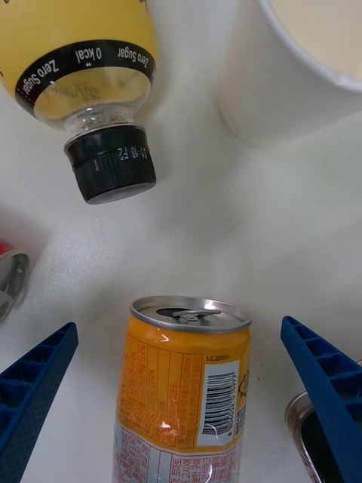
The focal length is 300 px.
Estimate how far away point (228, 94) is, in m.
0.134
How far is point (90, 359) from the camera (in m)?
0.150
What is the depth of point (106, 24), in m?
0.092
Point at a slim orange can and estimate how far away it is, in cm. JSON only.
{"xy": [185, 392], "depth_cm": 10.2}
